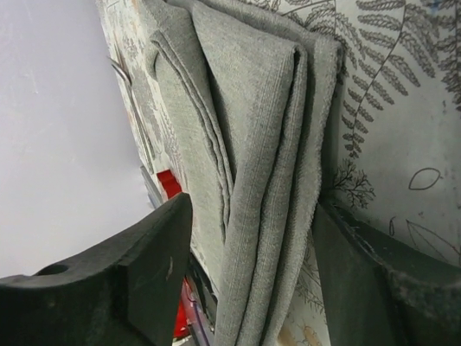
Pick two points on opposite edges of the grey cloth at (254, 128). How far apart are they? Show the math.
Actual span: about 14.2 cm
Edge pixels: (235, 0), (284, 319)
Span in the image = sqrt((284 - 235)^2 + (319 - 0)^2) = 323 px
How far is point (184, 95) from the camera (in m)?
0.22
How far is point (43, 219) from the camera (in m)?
0.80
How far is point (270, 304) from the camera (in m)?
0.17
